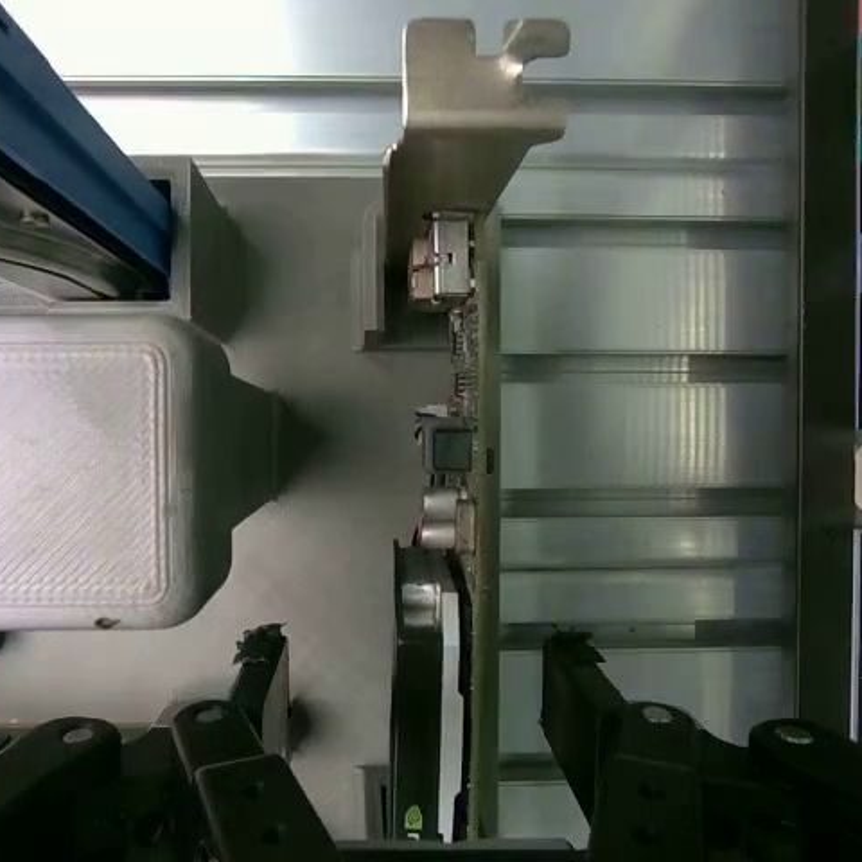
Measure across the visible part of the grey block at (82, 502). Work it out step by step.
Actual size ≈ 2.8 cm
Edge pixels: (82, 315), (82, 627)
Size in pixels = 627 - 315 = 312 px
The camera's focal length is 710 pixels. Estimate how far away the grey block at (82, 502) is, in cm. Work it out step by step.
Depth = focal length × actual size / size in pixels = 710 × 2.8 / 312 = 6.4 cm
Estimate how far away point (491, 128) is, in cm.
8.3
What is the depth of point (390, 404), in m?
0.204
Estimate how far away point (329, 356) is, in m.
0.203
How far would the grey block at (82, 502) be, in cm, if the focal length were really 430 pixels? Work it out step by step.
Depth = focal length × actual size / size in pixels = 430 × 2.8 / 312 = 3.9 cm
